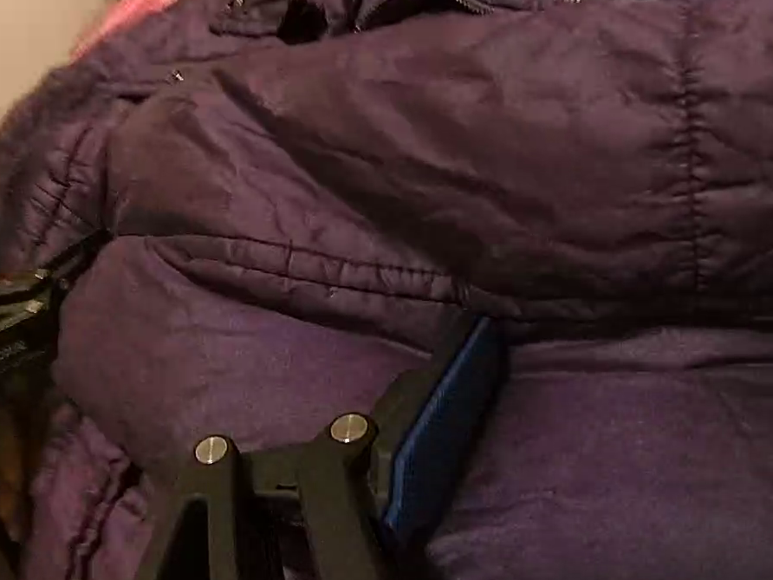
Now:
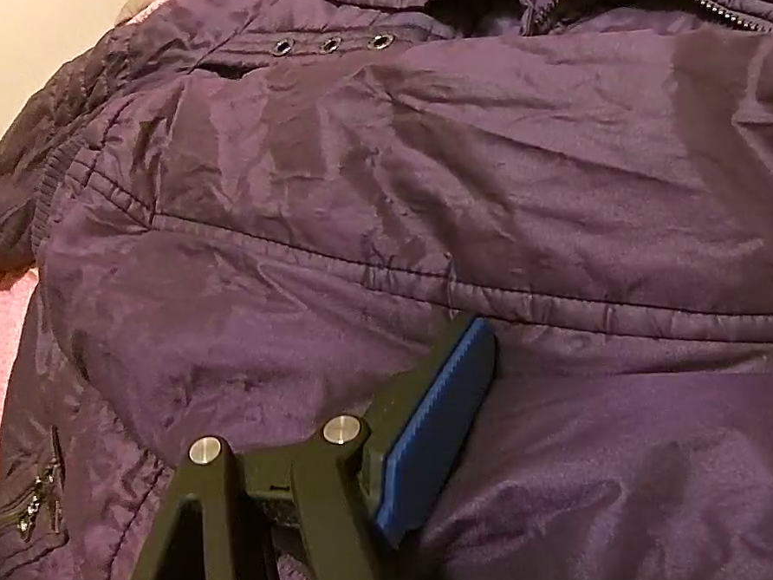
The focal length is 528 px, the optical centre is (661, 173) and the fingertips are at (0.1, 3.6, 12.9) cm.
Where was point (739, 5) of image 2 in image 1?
[496, 0]
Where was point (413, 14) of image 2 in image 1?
[271, 38]
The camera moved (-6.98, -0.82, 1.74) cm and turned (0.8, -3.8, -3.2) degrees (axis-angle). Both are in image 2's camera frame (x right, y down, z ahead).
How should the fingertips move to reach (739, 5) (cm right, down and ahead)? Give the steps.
Match in image 1: (496, 0)
Lens distortion: too large to triangulate
Depth: about 16.2 cm
Right of the camera: about 2.5 cm
Down from the camera: about -5.4 cm
Offset = (right, down, depth) - fingertips = (2.5, -5.4, 16.2) - (0.1, 3.6, 12.9) = (2.4, -9.0, 3.3) cm
If I closed now, would that point be between the fingertips? no
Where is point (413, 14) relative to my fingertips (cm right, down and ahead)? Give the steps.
Match in image 1: (271, 38)
Lens distortion: too large to triangulate
Depth: about 18.4 cm
Right of the camera: about -9.7 cm
Down from the camera: about -6.3 cm
Offset = (right, down, depth) - fingertips = (-9.7, -6.3, 18.4) - (0.1, 3.6, 12.9) = (-9.8, -9.9, 5.5) cm
If I closed now, would that point be between the fingertips? no
